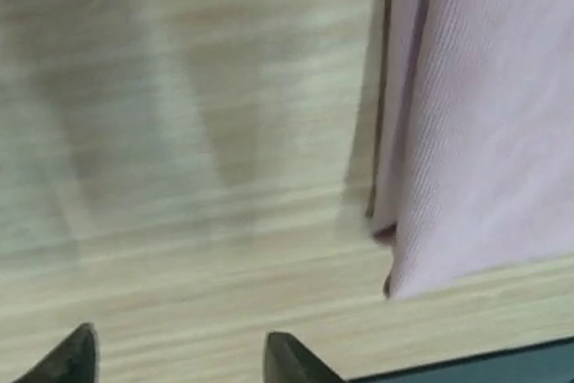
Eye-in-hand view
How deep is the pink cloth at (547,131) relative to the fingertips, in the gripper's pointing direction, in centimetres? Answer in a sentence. The pink cloth at (547,131) lies ahead of the gripper tips, along the gripper axis, by 3.4 centimetres.
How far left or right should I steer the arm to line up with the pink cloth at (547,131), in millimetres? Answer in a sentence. The sideways correction needed to align the end effector with the pink cloth at (547,131) is 85 millimetres right.
